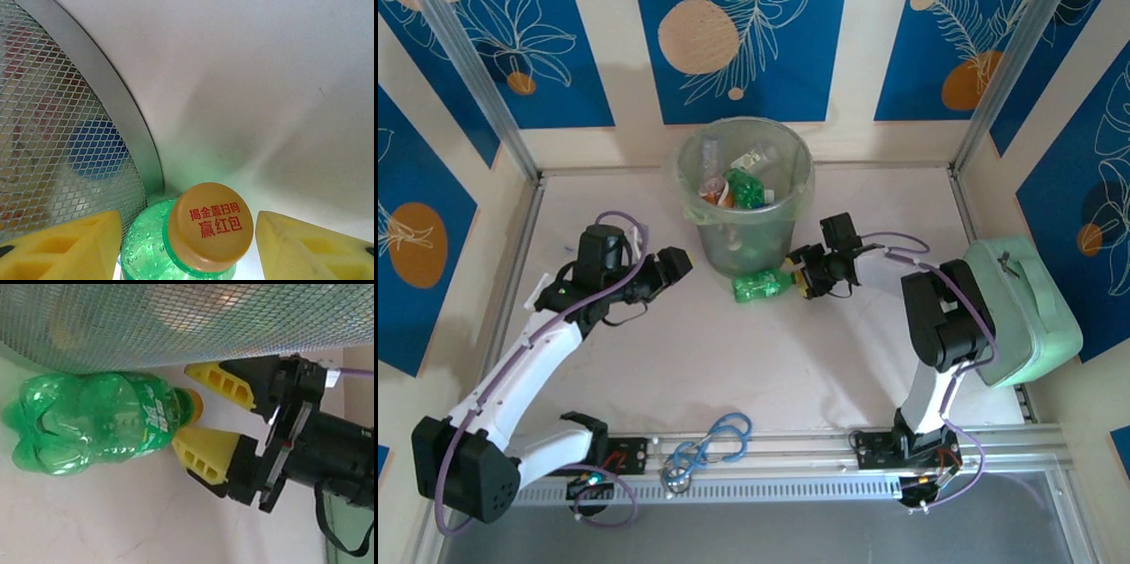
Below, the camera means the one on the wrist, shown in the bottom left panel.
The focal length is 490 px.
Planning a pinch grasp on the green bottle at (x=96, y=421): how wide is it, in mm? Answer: 58 mm
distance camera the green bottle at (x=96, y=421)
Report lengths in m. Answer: 0.290 m
